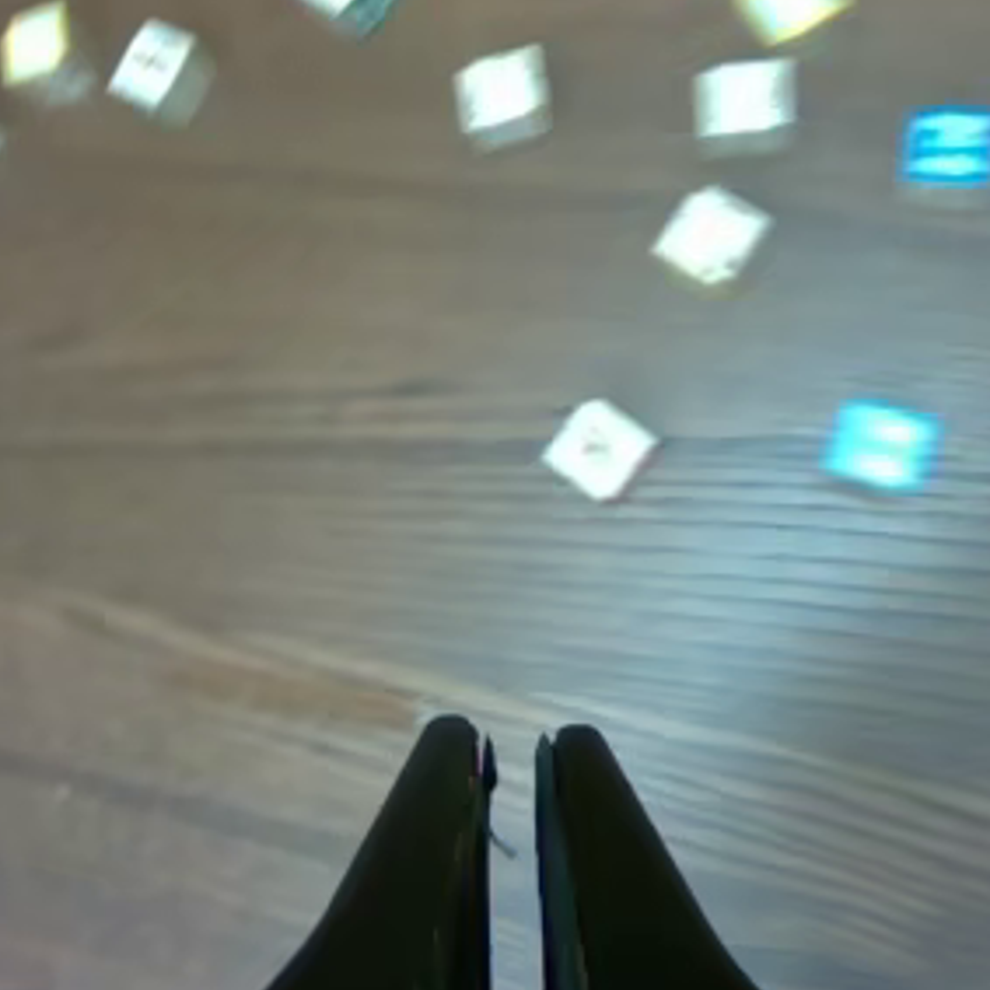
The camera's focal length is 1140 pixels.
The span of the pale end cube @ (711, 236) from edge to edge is 3.5 cm.
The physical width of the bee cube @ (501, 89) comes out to 3.8 cm.
